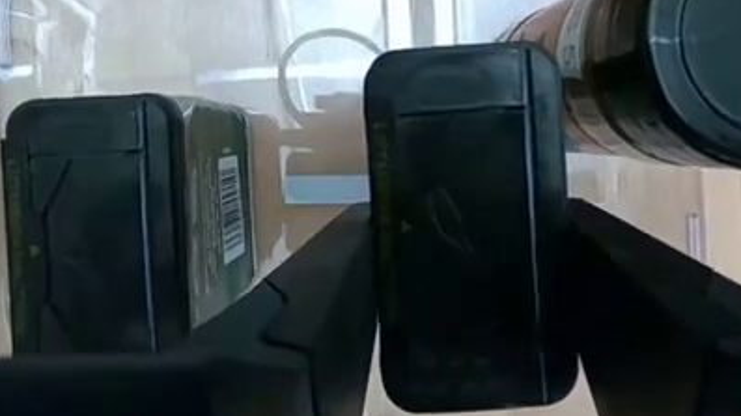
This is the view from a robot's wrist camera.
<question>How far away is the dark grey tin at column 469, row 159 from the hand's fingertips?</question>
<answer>0.8 in</answer>
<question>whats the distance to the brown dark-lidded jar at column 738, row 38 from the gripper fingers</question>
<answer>2.2 in</answer>
